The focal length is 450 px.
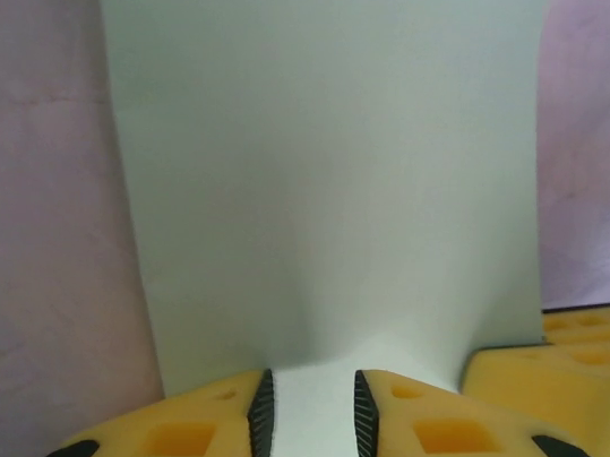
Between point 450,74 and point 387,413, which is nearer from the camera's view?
point 387,413

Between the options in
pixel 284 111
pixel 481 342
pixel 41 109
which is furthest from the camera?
pixel 481 342

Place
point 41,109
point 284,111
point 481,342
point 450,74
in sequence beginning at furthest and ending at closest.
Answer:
point 481,342, point 450,74, point 284,111, point 41,109

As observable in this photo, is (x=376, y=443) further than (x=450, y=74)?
No

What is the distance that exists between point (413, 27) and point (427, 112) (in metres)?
0.018

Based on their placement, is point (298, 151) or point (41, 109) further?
point (298, 151)

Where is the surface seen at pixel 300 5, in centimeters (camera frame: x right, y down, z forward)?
(-0.1, -3.5, 6.8)

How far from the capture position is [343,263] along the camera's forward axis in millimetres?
95

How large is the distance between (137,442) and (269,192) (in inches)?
1.71

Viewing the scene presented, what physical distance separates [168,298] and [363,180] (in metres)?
0.044

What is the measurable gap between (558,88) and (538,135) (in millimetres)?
14

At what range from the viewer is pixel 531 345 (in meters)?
0.123

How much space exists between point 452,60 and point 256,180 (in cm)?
5.1

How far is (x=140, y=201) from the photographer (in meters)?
0.065

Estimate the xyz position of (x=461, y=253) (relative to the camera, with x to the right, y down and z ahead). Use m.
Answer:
(0.042, 0.007, 0.120)

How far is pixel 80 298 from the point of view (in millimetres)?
65

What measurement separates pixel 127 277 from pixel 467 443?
0.195ft

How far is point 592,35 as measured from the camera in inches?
4.86

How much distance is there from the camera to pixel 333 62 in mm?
76

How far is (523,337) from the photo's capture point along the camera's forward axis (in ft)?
0.432

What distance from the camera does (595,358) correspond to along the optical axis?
4.19 inches

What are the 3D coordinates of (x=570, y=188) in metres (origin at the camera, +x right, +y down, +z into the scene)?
(0.091, -0.014, 0.151)

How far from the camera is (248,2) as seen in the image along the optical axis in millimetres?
63
